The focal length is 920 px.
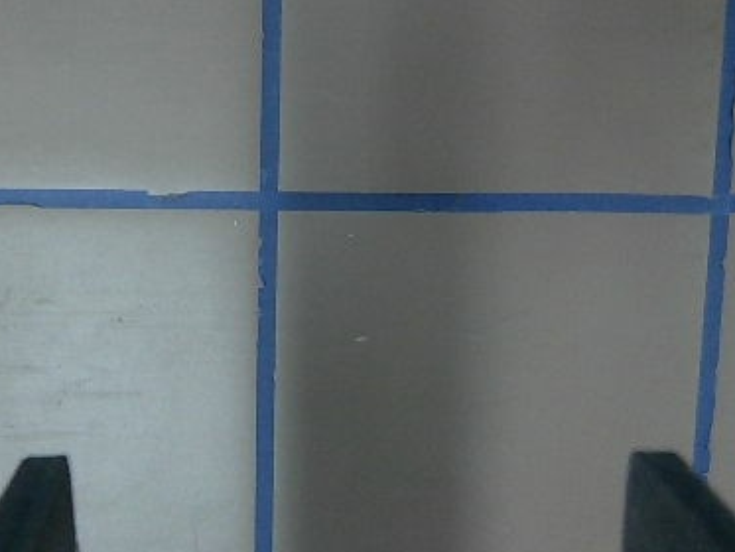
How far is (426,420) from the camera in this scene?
1.654 ft

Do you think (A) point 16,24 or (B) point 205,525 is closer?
(A) point 16,24

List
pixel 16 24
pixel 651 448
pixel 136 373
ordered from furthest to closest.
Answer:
1. pixel 651 448
2. pixel 136 373
3. pixel 16 24

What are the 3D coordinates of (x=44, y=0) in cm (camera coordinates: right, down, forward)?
(-16.3, -13.9, 45.1)

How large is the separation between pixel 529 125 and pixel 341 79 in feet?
0.33

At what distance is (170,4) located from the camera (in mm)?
458

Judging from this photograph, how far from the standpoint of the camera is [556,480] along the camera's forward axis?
0.52 m

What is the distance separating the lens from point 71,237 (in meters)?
0.47

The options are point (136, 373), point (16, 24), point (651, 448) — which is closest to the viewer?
point (16, 24)

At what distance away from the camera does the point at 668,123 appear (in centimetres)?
49.5

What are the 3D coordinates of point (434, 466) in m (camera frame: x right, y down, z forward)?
(0.036, 0.103, 0.508)

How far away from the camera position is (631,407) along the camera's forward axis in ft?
1.69

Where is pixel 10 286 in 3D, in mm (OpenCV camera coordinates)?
(-187, 6, 470)

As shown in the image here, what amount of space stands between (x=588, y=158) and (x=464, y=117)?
69 millimetres

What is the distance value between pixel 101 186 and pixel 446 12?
0.20 m

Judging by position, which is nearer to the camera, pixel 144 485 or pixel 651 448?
pixel 144 485

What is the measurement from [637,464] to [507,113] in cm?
35.9

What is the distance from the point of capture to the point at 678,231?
0.50 m

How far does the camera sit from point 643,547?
0.466 feet

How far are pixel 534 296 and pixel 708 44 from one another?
0.16 meters

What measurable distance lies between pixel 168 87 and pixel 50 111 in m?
0.06

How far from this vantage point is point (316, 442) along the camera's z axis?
1.640 feet

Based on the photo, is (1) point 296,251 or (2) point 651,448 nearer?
(1) point 296,251
